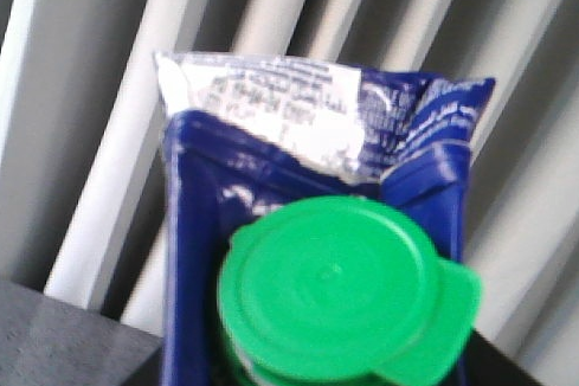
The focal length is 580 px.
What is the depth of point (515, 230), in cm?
57.4
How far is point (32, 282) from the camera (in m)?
0.63
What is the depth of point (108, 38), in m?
0.55
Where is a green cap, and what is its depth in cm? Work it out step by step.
Pixel: (341, 303)
Endpoints: (221, 317), (477, 277)
Size in pixels = sqrt((477 - 221)^2 + (317 - 277)^2) = 259 px
Actual size ≈ 3.3 cm
Distance = focal length * actual size / size in pixels = 580 * 3.3 / 259 = 7.4 cm
